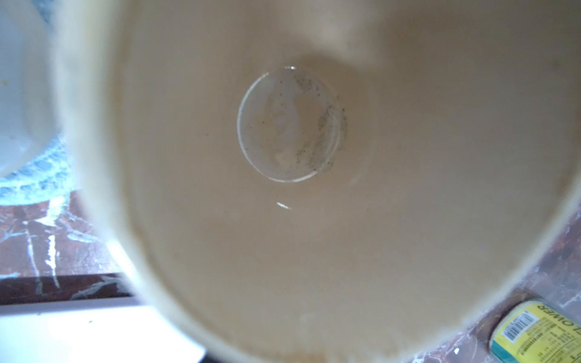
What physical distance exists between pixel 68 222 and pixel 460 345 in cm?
34.5

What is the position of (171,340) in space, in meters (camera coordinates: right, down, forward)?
(-0.077, 0.101, 0.141)

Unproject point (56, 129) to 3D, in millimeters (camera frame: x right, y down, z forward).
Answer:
(-106, -23, 95)

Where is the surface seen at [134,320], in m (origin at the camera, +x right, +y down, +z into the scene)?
(-0.095, 0.083, 0.132)

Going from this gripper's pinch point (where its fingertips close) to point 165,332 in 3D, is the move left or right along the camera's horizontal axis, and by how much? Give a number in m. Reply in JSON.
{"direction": "left", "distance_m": 0.078}

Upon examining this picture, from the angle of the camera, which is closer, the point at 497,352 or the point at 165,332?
the point at 165,332

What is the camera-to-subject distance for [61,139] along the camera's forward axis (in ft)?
0.32

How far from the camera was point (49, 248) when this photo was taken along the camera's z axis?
0.11 m

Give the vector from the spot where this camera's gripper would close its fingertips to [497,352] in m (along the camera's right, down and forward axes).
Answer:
(0.223, 0.112, 0.116)

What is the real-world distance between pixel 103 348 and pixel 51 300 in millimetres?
43

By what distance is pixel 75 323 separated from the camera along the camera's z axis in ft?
0.41

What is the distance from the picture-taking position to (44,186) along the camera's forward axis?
10.0 cm

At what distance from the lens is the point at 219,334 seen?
38mm

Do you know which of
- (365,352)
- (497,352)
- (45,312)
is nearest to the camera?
(365,352)

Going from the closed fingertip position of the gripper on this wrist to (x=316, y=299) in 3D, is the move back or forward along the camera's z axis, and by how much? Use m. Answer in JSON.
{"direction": "back", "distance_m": 0.038}

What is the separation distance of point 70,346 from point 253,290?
0.16 m

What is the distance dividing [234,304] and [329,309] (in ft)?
0.08

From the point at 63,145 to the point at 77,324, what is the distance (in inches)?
4.11

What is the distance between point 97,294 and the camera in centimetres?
12.6

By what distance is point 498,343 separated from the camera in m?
0.21

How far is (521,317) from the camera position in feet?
0.66

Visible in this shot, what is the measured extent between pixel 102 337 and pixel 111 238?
154mm

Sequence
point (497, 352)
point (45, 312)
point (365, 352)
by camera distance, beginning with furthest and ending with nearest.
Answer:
point (497, 352), point (45, 312), point (365, 352)

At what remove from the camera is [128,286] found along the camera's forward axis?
0.420ft

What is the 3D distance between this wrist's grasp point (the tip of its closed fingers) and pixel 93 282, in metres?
0.12

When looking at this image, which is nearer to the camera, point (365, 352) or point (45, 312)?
point (365, 352)

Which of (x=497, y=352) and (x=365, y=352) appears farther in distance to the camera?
(x=497, y=352)
